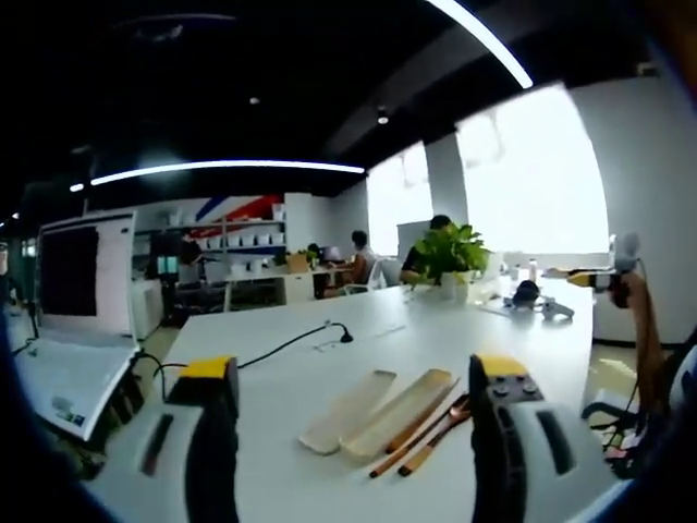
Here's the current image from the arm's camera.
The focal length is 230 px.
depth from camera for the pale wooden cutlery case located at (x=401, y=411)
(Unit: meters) 0.296 meters
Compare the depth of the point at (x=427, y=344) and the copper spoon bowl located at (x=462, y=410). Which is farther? the point at (x=427, y=344)
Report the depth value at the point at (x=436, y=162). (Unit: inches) 112.5 inches
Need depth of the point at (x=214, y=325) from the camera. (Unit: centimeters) 75.3 centimeters
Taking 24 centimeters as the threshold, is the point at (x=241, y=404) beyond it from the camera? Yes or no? yes
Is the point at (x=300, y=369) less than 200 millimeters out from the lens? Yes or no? no
